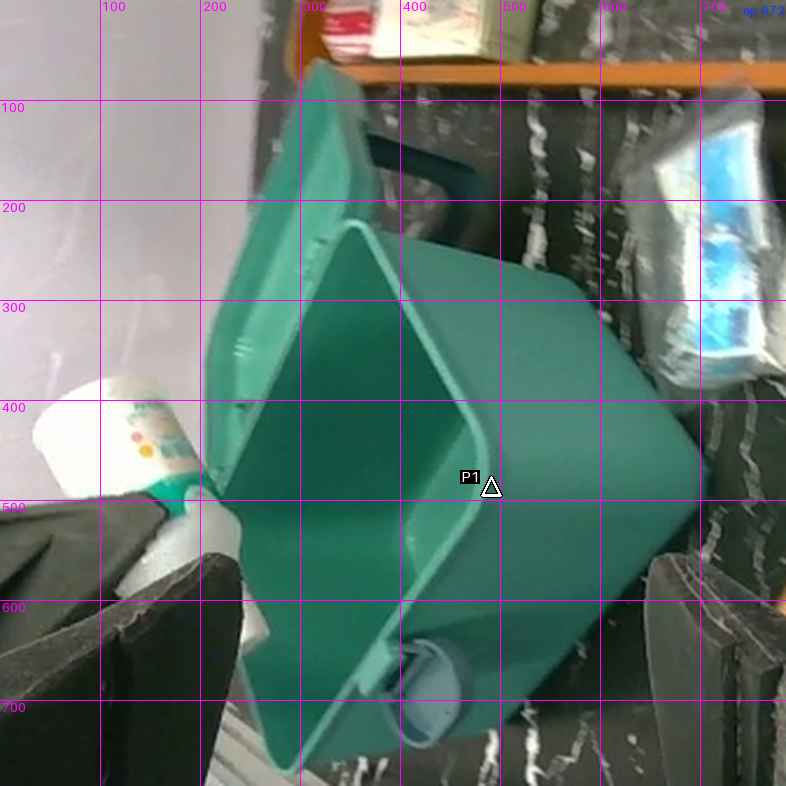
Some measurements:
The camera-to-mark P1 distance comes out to 306 millimeters.
